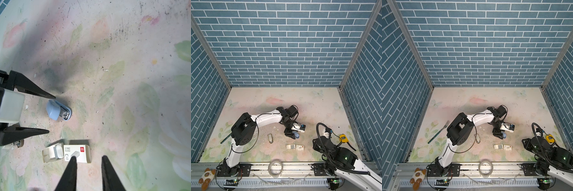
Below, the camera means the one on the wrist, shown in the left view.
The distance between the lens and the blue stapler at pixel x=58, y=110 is 217 millimetres.
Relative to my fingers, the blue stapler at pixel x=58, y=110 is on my left.
